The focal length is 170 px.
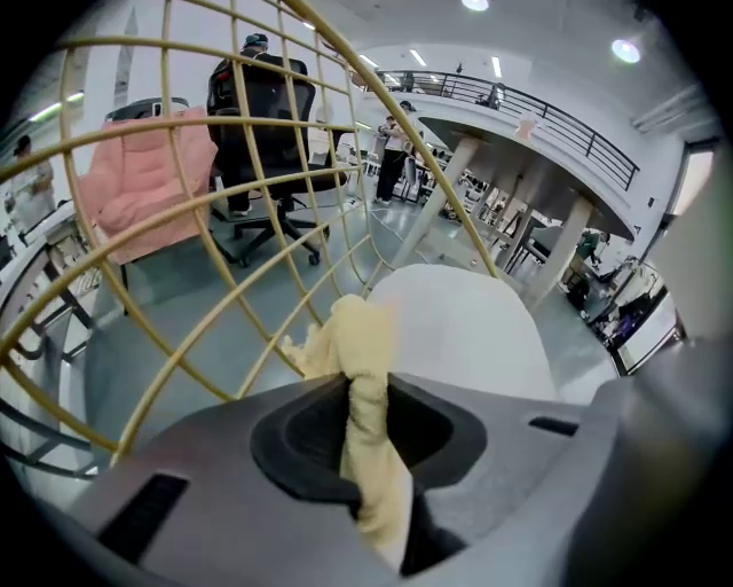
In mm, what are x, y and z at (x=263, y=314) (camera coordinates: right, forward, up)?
(-420, 654, -108)

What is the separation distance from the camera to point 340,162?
9.234 feet

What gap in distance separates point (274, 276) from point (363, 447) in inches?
34.58

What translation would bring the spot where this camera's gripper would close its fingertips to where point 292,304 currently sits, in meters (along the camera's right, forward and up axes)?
(-0.329, 0.623, -0.016)

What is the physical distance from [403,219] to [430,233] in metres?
1.793

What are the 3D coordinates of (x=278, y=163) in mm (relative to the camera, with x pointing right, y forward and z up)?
(-491, 796, 720)

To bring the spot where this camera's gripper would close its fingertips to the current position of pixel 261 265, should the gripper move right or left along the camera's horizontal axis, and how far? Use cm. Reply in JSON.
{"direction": "left", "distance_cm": 56.4}

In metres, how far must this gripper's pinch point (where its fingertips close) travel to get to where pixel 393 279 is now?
0.125

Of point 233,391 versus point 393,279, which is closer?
point 393,279

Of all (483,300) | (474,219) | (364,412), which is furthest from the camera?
(474,219)

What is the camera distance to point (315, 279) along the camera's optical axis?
2.858ft

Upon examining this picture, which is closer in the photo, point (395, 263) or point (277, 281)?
point (395, 263)

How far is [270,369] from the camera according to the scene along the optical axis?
21.25 inches

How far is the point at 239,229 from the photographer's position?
0.965 m

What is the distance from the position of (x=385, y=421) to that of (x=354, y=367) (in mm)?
40

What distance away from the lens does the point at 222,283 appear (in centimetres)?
70.8

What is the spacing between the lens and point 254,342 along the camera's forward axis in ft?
1.913

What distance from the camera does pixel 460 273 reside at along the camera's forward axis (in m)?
0.231

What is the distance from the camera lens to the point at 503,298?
21.6cm

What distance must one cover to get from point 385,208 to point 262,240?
1.917 m

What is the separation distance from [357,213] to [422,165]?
1974mm

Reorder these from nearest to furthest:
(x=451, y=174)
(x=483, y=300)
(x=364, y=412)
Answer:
(x=364, y=412) → (x=483, y=300) → (x=451, y=174)

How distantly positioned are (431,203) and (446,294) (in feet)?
1.200

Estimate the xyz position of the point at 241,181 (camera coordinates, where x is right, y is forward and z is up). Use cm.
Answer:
(-46.3, 50.1, 40.3)

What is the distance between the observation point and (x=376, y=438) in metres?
0.086

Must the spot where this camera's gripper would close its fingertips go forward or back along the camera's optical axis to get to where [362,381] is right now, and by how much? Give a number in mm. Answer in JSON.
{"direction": "back", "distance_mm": 20}

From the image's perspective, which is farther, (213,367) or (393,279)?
(213,367)
